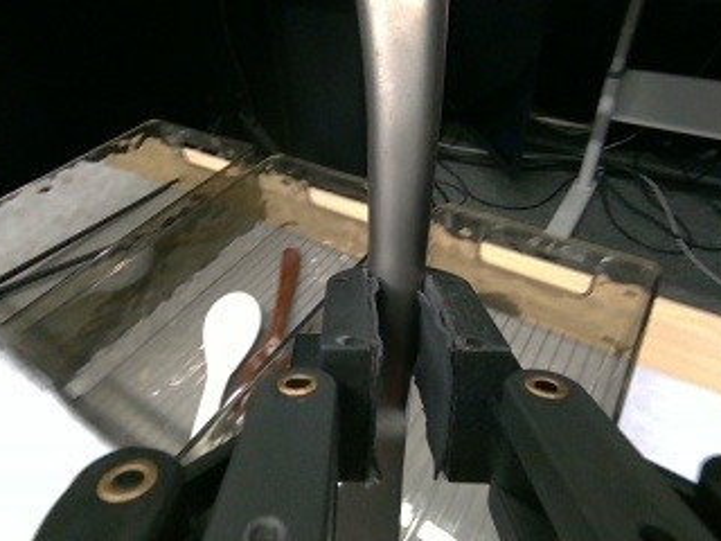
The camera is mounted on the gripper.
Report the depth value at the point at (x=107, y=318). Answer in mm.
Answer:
369 millimeters.
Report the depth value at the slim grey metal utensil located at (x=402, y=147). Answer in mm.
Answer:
84 millimeters.
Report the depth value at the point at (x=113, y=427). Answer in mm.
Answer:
335 millimeters.
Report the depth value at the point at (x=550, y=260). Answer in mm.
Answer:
354 millimeters.
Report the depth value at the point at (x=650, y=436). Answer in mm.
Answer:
311 millimeters.
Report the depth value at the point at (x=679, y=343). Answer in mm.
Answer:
373 millimeters.
